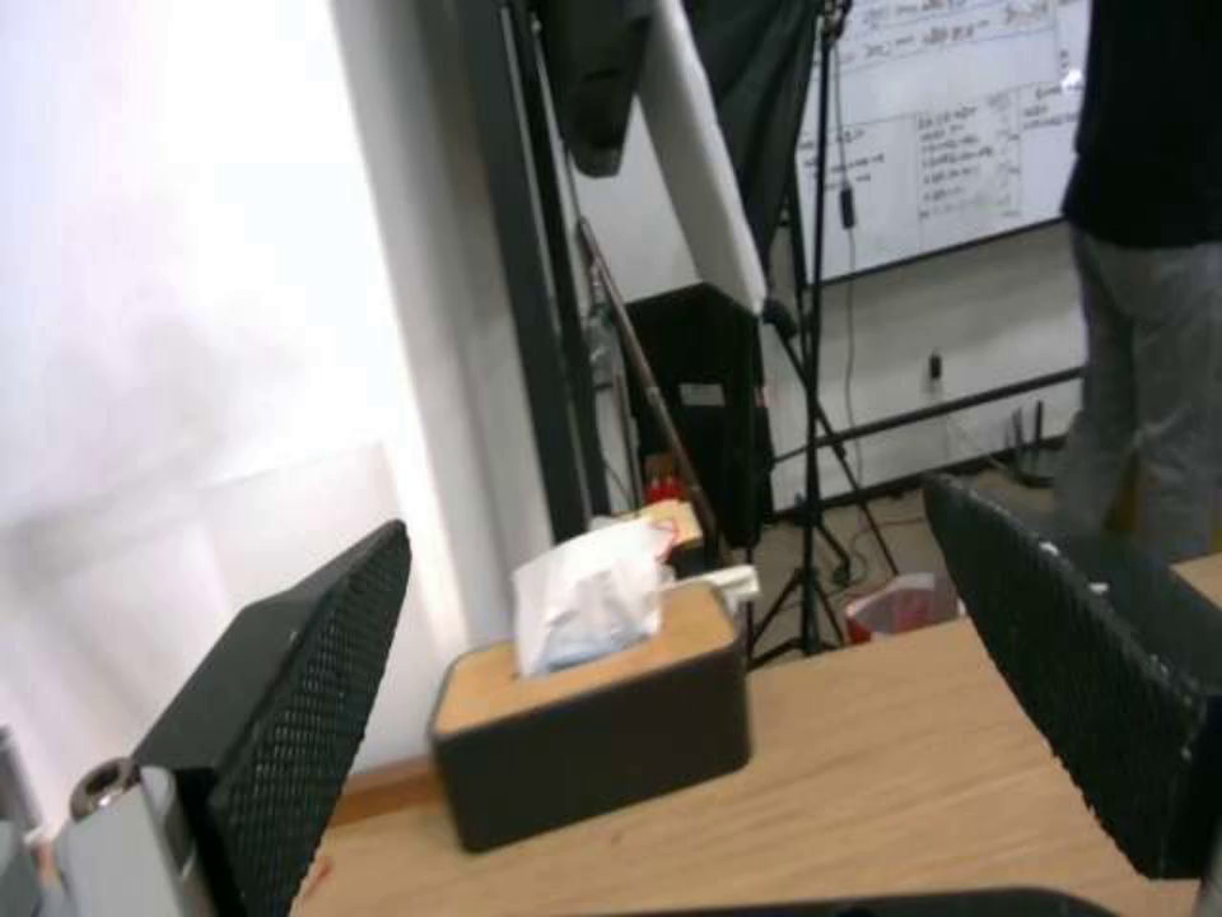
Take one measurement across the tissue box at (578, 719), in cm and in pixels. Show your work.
True size ≈ 23.8 cm
Edge pixels: (436, 767), (745, 665)
Size in pixels = √((745 − 436)² + (767 − 665)²) = 325 px
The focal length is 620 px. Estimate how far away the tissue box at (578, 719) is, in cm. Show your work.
Depth = focal length × true size ÷ size in pixels = 620 × 23.8 ÷ 325 = 45.4 cm
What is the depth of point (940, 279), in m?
2.434
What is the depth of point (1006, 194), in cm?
219.1
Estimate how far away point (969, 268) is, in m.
2.423
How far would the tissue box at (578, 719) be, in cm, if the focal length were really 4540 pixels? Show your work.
Depth = focal length × true size ÷ size in pixels = 4540 × 23.8 ÷ 325 = 332.5 cm
